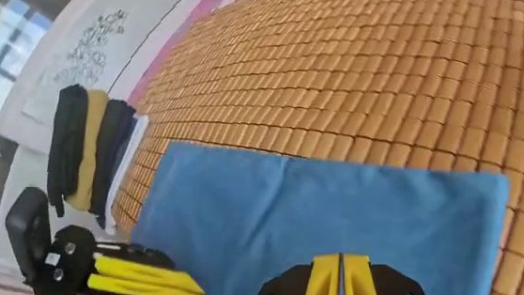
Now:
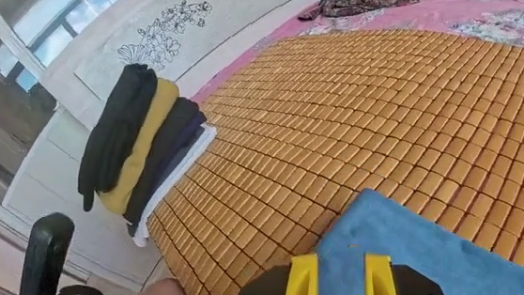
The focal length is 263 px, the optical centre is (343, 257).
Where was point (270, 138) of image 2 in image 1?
[188, 108]
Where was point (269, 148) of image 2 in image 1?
[188, 116]
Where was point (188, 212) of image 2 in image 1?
[139, 190]
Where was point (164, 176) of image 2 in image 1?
[115, 168]
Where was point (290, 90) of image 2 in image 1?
[200, 63]
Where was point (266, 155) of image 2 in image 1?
[187, 122]
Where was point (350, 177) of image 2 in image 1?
[238, 116]
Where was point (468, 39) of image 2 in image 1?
out of view
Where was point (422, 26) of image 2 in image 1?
out of view
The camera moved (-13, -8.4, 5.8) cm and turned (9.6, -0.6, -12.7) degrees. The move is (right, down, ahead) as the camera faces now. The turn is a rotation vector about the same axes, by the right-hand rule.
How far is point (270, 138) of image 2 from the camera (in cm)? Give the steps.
In image 1: (188, 108)
Lens distortion: too large to triangulate
Depth by eye ≈ 46.6 cm
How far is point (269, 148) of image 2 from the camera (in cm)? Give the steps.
In image 1: (188, 116)
Lens distortion: too large to triangulate
Depth by eye ≈ 44.9 cm
